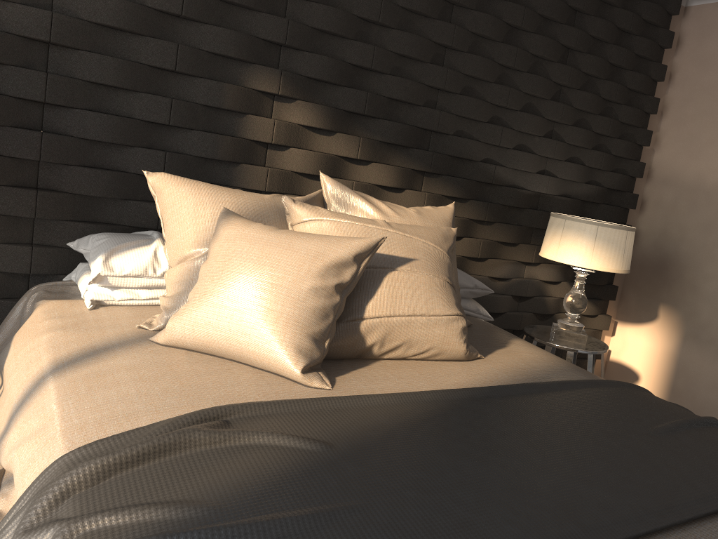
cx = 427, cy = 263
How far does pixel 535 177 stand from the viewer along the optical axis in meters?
3.41

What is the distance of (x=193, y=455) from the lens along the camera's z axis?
110 centimetres

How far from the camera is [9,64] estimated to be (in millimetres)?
2032

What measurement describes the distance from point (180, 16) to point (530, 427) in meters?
1.93

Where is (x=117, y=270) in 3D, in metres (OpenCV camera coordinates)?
(-0.96, 0.02, 1.90)

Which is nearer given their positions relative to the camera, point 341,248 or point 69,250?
point 341,248

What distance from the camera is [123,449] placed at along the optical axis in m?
1.06

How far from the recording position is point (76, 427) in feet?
4.07

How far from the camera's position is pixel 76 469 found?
101 centimetres

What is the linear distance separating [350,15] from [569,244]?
1449 millimetres

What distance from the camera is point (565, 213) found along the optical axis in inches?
140

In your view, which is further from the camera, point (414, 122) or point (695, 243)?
point (695, 243)

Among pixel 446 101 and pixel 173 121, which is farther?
pixel 446 101

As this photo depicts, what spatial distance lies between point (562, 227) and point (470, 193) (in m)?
0.50

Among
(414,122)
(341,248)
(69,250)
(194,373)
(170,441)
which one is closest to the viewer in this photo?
(170,441)

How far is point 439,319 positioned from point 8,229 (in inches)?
60.4

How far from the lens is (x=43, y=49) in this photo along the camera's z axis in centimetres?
209

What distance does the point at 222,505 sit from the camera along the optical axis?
0.98 m

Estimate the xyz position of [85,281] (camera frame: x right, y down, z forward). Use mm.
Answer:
(-1104, 59, 1993)

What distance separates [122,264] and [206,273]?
46 cm

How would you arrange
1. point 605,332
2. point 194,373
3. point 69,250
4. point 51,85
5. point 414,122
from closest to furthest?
point 194,373
point 51,85
point 69,250
point 414,122
point 605,332

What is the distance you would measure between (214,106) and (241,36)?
0.95 ft

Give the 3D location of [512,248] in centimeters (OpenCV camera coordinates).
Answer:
(48, -8, 345)
